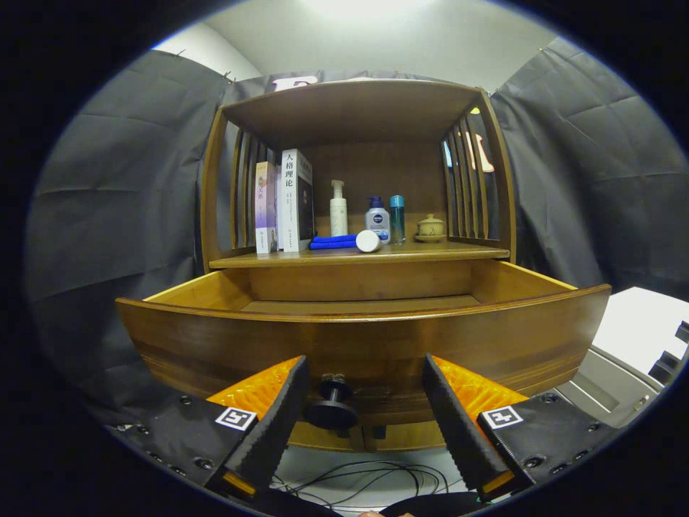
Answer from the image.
[INFO] greater camera distance (the slim teal bottle at [397, 219], the countertop at [464, 251]): the slim teal bottle
[INFO] the drawer at [364, 345] z-depth: 13.9 cm
[INFO] the small white round jar at [368, 241] depth (from camera): 37.3 cm
[INFO] the wooden cabinet at [357, 115] depth: 48.2 cm
[INFO] the white pump bottle at [339, 210] distance from viewpoint: 59.3 cm
[INFO] the spot at [494, 416]–the wooden cabinet at [357, 115] distance: 64.2 cm
[INFO] sensor-to-spot at [503, 291] distance: 30.5 cm
